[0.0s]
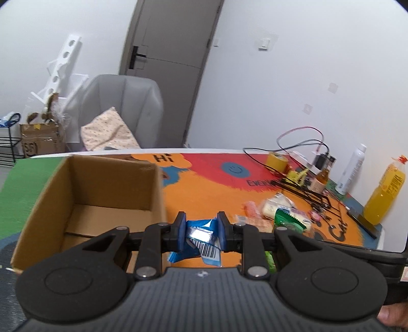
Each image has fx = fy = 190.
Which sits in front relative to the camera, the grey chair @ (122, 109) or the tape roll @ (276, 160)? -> Looking at the grey chair @ (122, 109) and the tape roll @ (276, 160), the camera sits closer to the tape roll.
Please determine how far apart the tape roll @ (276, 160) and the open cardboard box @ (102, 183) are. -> The distance from the tape roll @ (276, 160) to the open cardboard box @ (102, 183) is 0.562 meters.
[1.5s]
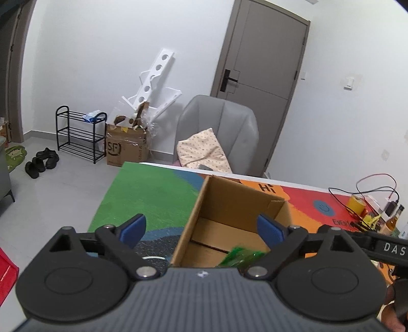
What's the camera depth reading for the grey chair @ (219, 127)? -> The depth of the grey chair @ (219, 127) is 1.133 meters.
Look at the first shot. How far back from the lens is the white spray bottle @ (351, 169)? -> The camera depth at the white spray bottle @ (351, 169) is 0.623 meters.
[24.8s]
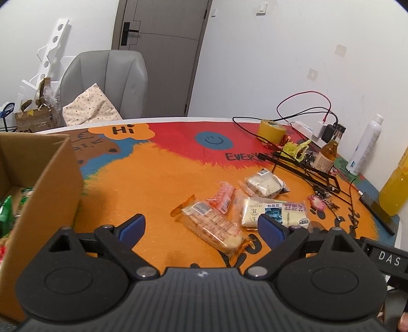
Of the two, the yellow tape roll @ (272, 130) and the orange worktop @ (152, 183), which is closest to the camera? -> Checking the yellow tape roll @ (272, 130) against the orange worktop @ (152, 183), the one with less depth is the orange worktop.
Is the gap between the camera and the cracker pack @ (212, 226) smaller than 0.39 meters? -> Yes
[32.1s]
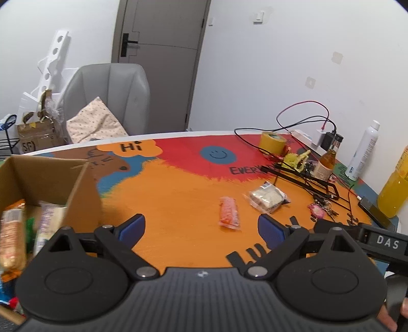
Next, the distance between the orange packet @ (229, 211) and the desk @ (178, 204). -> The actual distance between the orange packet @ (229, 211) and the desk @ (178, 204) is close to 0.088 meters.
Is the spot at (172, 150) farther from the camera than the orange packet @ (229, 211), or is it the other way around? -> Of the spot at (172, 150) and the orange packet @ (229, 211), the one farther from the camera is the spot at (172, 150).
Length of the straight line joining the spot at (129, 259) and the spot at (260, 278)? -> Measured point to point, the spot at (129, 259) and the spot at (260, 278) are 0.050 meters apart.
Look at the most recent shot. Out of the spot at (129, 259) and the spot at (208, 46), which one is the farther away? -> Of the spot at (129, 259) and the spot at (208, 46), the more remote from the camera is the spot at (208, 46).
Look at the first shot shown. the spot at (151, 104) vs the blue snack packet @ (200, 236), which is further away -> Of the pair the spot at (151, 104) and the blue snack packet @ (200, 236), the one farther out is the spot at (151, 104).
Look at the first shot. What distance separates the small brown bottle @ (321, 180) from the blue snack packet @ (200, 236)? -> The small brown bottle @ (321, 180) and the blue snack packet @ (200, 236) sit about 0.600 meters from each other.
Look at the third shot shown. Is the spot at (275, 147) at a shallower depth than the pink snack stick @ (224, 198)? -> No
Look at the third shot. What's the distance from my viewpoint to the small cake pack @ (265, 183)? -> The small cake pack @ (265, 183) is at a depth of 0.317 meters.
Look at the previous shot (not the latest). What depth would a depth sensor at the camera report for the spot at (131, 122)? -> The camera depth at the spot at (131, 122) is 0.468 meters.
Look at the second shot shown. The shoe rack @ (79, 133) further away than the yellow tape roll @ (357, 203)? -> Yes
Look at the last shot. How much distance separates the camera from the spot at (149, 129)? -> From the lens, the spot at (149, 129) is about 2.017 meters away.
